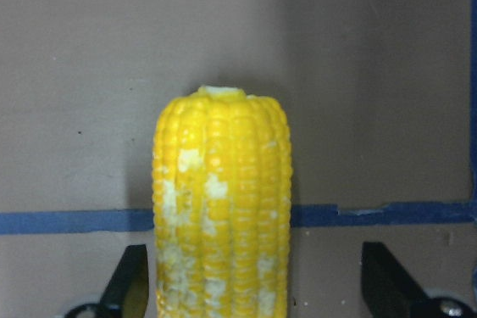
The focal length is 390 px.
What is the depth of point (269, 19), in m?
0.17
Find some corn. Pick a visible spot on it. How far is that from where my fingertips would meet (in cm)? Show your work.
Where the fingertips would meet: at (252, 256), depth ≈ 16.0 cm
Corn: at (222, 171), depth ≈ 12.8 cm
Forward = object depth - fingertip depth = 12.8 - 16.0 = -3.2 cm
Right of the fingertips ≈ -1.2 cm
Down from the fingertips ≈ -4.0 cm
Total distance = √(forward² + right² + down²) = √((-3.2)² + (-1.2)² + (-4.0)²) = 5.3 cm
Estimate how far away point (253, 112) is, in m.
0.13
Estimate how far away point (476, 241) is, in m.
0.17
